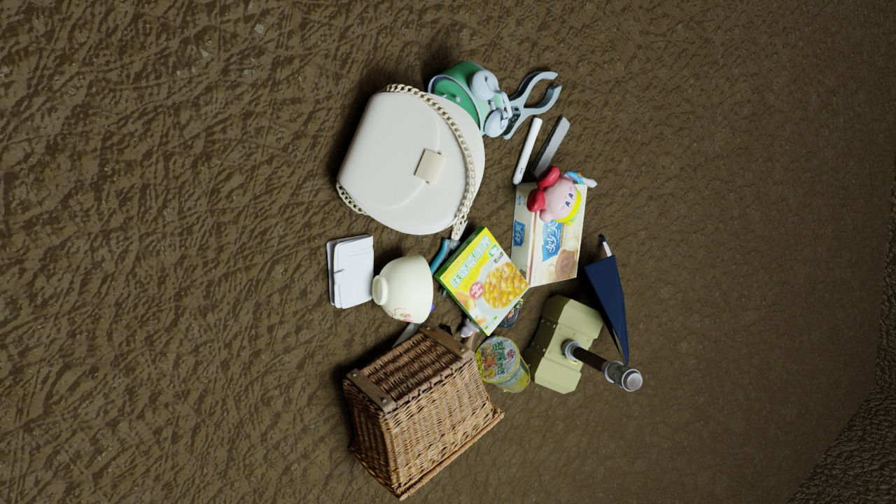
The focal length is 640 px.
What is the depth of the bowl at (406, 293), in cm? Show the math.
Edge pixels: (409, 255), (409, 323)
Actual span ≈ 11.3 cm
Span in the image = 323 − 255 = 68 px
Depth = focal length × actual span ÷ span in the image = 640 × 11.3 ÷ 68 = 106.4 cm
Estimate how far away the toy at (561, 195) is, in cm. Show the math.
Edge pixels: (574, 171), (543, 221)
Actual span ≈ 11.2 cm
Span in the image = √((574 − 543)² + (221 − 171)²) = 59 px
Depth = focal length × actual span ÷ span in the image = 640 × 11.2 ÷ 59 = 121.5 cm
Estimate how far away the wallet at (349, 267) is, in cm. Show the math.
Edge pixels: (348, 237), (353, 307)
Actual span ≈ 11.5 cm
Span in the image = √((353 − 348)² + (307 − 237)²) = 70 px
Depth = focal length × actual span ÷ span in the image = 640 × 11.5 ÷ 70 = 105.1 cm
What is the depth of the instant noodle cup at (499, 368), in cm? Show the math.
Edge pixels: (504, 337), (504, 391)
Actual span ≈ 11.1 cm
Span in the image = 391 − 337 = 54 px
Depth = focal length × actual span ÷ span in the image = 640 × 11.1 ÷ 54 = 131.6 cm
